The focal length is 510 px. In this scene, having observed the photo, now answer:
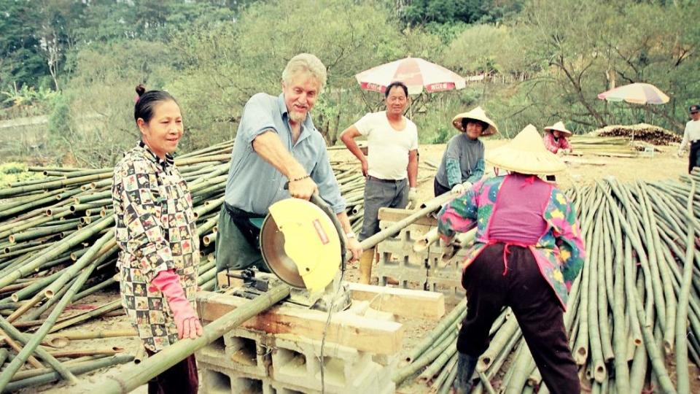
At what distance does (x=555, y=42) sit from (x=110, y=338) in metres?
18.3

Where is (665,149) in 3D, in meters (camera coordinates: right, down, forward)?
(8.19, -1.24, 13.30)

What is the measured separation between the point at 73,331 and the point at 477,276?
10.6ft

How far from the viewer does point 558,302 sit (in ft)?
8.23

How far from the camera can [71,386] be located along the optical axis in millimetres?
3312

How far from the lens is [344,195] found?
6.89 metres

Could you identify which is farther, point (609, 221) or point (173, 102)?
point (609, 221)

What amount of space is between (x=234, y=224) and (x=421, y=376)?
154 cm

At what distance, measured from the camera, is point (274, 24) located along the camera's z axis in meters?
17.8

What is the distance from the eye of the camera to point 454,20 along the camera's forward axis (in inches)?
1435

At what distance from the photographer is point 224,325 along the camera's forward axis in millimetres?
1864

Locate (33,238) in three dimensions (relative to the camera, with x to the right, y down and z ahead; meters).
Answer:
(-2.96, 0.38, 4.79)

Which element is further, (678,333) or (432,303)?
(678,333)

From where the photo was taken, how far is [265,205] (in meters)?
2.65

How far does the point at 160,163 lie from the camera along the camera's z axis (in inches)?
83.4

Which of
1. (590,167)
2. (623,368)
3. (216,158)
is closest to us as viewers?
(623,368)

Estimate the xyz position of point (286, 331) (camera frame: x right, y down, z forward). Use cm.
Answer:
(-26, 56, 213)

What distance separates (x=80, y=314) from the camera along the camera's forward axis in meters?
4.27

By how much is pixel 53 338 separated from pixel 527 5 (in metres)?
20.2

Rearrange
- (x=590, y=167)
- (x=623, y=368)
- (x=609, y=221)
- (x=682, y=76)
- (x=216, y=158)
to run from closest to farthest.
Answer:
(x=623, y=368) → (x=609, y=221) → (x=216, y=158) → (x=590, y=167) → (x=682, y=76)

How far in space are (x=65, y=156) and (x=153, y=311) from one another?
75.9 ft

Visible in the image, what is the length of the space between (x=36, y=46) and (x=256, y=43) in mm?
39635

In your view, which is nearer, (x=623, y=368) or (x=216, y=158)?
(x=623, y=368)
